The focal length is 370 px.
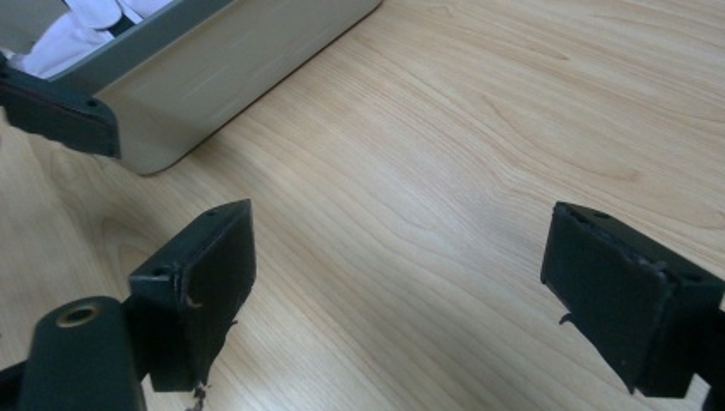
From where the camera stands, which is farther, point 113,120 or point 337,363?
point 337,363

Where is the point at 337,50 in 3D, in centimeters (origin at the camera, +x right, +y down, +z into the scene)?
(-1.9, -11.9, 28.6)

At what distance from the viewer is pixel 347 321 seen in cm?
18.5

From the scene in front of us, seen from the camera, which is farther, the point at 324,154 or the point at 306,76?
the point at 306,76

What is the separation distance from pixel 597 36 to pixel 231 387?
306 mm

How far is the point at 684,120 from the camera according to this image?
8.08 inches

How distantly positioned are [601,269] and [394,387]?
12.0 cm

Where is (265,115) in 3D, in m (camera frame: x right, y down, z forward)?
(-0.069, -0.064, 0.265)

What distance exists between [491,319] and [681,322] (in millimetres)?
116

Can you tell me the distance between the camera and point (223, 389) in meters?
0.180

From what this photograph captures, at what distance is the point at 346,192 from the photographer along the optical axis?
22.2 centimetres

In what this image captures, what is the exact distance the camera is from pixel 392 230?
0.672 ft

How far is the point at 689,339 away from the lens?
0.064 m

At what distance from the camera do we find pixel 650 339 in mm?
65

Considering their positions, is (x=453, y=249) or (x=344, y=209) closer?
(x=453, y=249)

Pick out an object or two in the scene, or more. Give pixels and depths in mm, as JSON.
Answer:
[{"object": "bin wall", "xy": [231, 59], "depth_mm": 236}]

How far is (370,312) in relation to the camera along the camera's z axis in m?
0.185

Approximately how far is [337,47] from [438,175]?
0.142m
